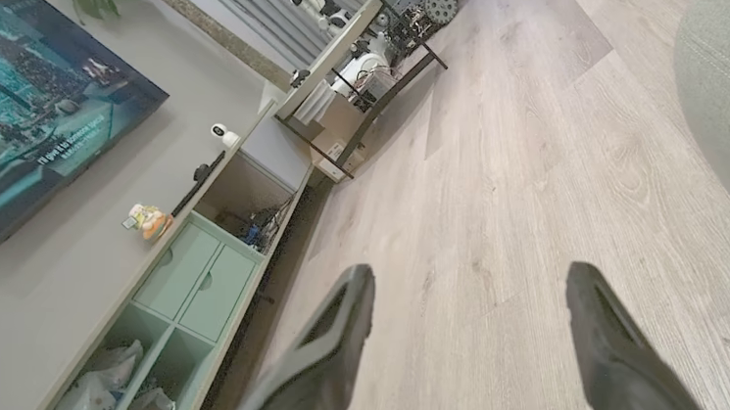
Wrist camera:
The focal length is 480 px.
Going by depth from the camera, is pixel x=549, y=36 the nearer one relative to pixel x=99, y=26? yes
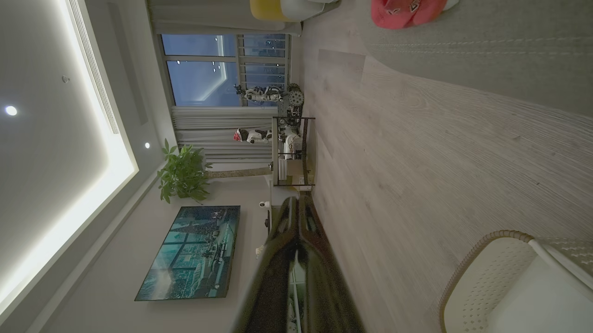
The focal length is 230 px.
Going by depth from the camera, is pixel x=200, y=42 the nearer one relative to pixel x=309, y=60? no
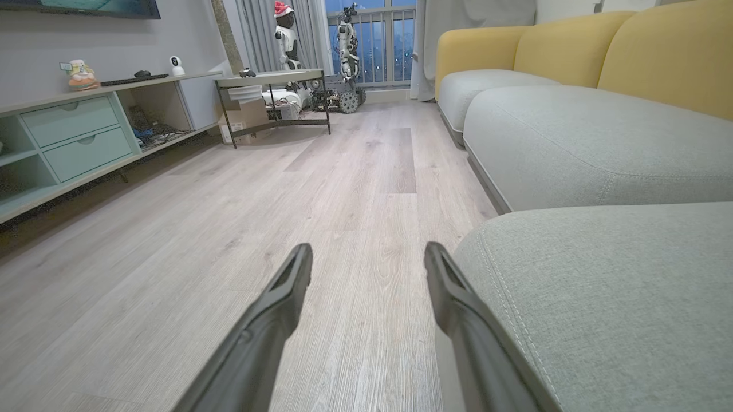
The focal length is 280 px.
Going by depth from the camera, is pixel x=324, y=281 the nearer one relative to pixel x=216, y=221? yes
